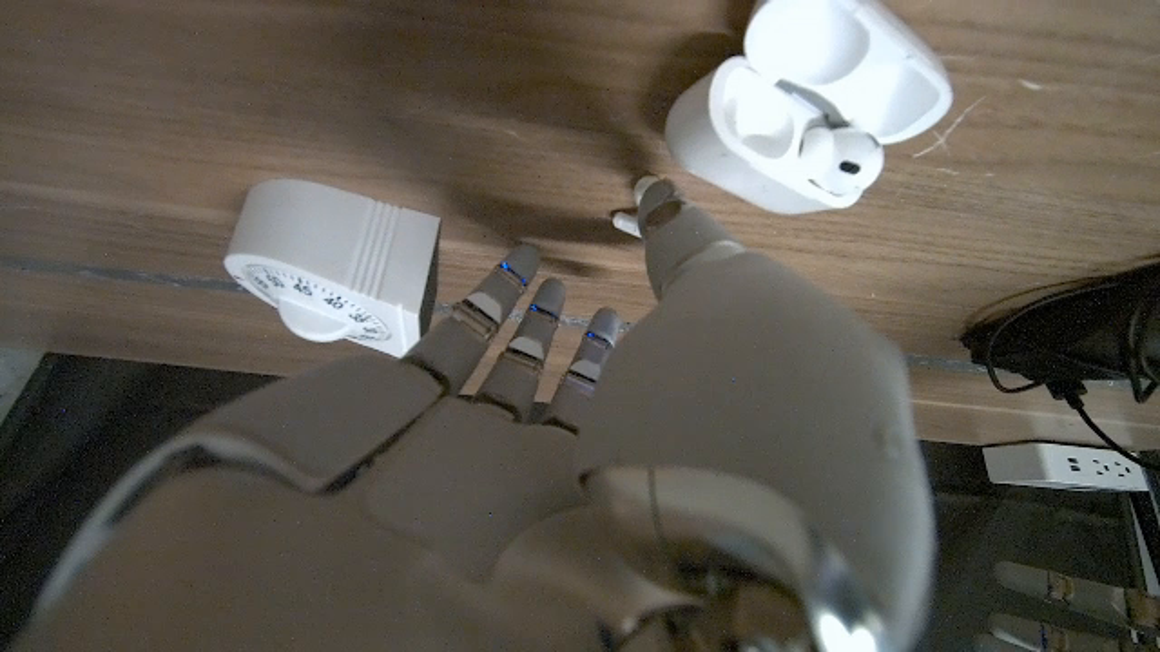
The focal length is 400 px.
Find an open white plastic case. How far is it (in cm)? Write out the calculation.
Location: (809, 109)
Opposite edges: (744, 54), (880, 171)
Span in the image = sqrt((880 - 744)^2 + (171 - 54)^2) = 179 px
True span: about 4.7 cm
Distance = focal length * true span / span in the image = 400 * 4.7 / 179 = 10.5 cm
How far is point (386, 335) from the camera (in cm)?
19.9
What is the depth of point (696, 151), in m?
0.112
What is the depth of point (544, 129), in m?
0.137
